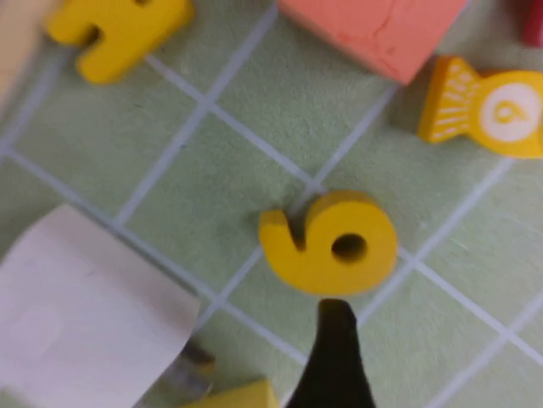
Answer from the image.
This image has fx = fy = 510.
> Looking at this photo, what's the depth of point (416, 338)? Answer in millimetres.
159 millimetres from the camera.
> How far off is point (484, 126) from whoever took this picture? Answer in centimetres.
Looks like 13.4 centimetres.
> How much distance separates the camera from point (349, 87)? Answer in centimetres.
Estimated at 14.2 centimetres.
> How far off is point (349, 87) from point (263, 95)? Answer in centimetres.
That's roughly 2.4 centimetres.
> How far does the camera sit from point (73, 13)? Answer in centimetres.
It's about 13.1 centimetres away.
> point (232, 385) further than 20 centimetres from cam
Nope.
